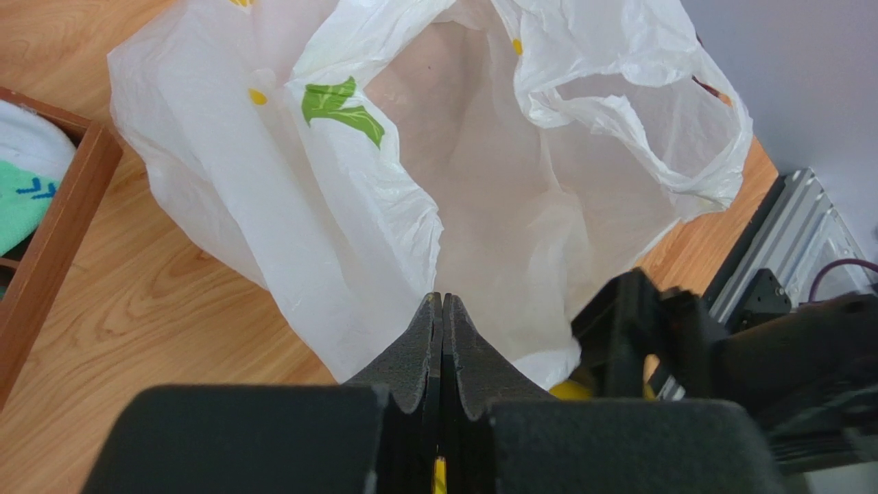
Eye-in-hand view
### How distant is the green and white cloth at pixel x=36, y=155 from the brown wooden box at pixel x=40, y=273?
0.073 m

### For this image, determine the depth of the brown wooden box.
0.246 m

